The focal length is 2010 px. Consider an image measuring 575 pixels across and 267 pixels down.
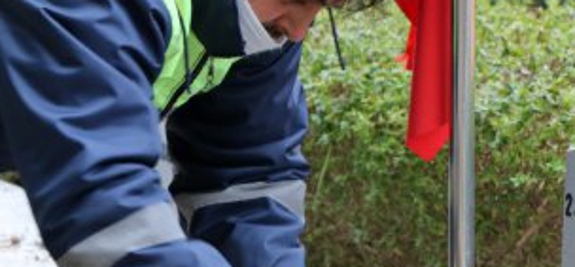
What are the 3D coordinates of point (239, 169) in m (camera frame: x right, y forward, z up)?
(-0.09, 3.71, -0.07)

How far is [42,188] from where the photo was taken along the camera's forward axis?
9.04 feet

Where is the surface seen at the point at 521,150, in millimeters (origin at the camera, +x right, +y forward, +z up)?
(500, 4327, -36)

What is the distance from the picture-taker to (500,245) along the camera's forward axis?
443 centimetres

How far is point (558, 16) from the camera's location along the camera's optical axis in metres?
5.44

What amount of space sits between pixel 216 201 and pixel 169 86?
59 centimetres

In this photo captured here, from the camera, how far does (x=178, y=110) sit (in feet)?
12.3

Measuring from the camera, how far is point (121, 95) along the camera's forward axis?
2.77 m

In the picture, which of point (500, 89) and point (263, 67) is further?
point (500, 89)

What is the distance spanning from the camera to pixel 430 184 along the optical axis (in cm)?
456

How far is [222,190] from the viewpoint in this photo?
3711 millimetres

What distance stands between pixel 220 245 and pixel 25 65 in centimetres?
99

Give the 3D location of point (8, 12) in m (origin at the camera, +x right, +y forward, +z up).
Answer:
(-0.40, 2.84, 0.17)

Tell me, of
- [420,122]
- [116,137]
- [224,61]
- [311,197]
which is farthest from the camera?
[311,197]

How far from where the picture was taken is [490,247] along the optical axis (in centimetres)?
446

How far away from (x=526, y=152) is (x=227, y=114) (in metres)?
0.88

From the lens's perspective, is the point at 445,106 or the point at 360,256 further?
the point at 360,256

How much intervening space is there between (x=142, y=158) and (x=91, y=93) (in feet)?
0.38

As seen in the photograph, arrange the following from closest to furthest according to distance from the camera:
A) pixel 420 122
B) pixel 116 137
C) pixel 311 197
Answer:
pixel 116 137, pixel 420 122, pixel 311 197

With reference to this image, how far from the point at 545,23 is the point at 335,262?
90 cm

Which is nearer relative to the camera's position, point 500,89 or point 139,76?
point 139,76

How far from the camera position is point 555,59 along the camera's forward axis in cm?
487

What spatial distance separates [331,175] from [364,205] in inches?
4.5
